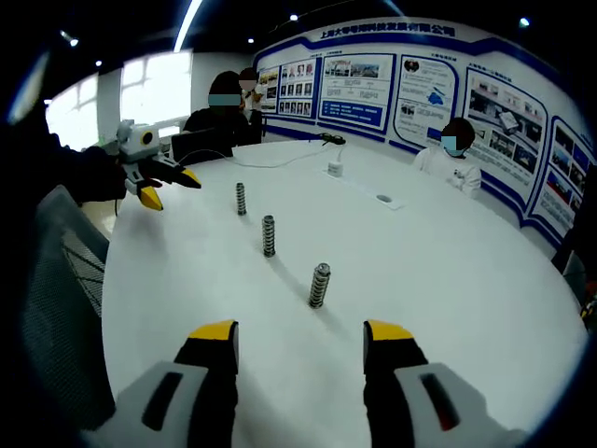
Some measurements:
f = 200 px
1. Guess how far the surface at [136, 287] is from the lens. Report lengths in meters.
0.179 m
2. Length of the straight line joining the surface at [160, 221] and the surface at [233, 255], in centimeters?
18.5 cm
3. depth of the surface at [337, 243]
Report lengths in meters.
0.298 m
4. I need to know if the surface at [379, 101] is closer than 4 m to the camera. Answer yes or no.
yes
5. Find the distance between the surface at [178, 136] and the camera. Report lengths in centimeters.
49.8 cm
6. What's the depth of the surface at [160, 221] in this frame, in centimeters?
30.1 cm
